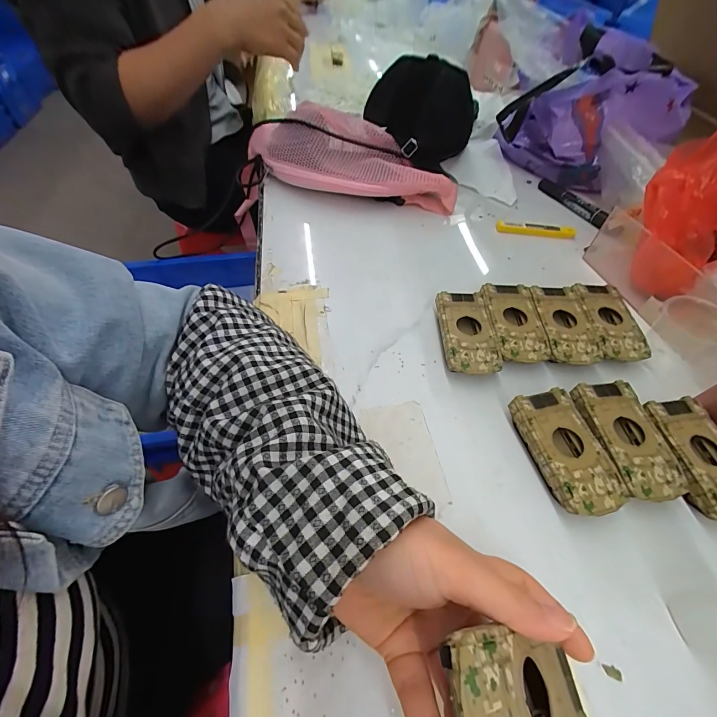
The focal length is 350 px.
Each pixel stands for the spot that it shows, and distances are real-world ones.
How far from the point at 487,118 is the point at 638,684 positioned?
0.757 metres

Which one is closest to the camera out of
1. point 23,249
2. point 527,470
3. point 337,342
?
point 23,249

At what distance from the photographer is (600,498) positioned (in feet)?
0.826

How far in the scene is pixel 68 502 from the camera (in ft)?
0.590

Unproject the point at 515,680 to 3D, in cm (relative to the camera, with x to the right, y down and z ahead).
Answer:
(6.3, 12.8, 13.8)

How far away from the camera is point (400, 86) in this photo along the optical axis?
1.557 ft

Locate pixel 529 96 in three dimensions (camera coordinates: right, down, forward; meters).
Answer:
(0.233, -0.357, 0.472)

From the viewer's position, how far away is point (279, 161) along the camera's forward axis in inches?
19.07

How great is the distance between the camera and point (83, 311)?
206mm

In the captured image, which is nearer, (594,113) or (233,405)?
(233,405)

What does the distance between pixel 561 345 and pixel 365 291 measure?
0.210m

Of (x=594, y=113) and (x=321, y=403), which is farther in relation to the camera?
(x=594, y=113)

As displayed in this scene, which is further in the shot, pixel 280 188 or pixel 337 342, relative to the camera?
pixel 280 188

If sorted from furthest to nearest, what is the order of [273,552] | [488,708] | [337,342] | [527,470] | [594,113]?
[594,113] → [337,342] → [527,470] → [273,552] → [488,708]

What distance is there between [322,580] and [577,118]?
617 millimetres

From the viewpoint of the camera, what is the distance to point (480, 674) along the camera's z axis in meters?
0.129

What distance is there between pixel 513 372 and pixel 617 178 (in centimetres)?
35.0

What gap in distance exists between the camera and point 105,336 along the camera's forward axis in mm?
211

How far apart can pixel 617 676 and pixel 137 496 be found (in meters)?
0.313

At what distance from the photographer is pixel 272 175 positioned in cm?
50.0

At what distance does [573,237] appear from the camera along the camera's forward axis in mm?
470

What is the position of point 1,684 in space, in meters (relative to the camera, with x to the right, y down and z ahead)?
(-0.166, 0.151, 0.161)

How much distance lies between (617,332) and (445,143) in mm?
342
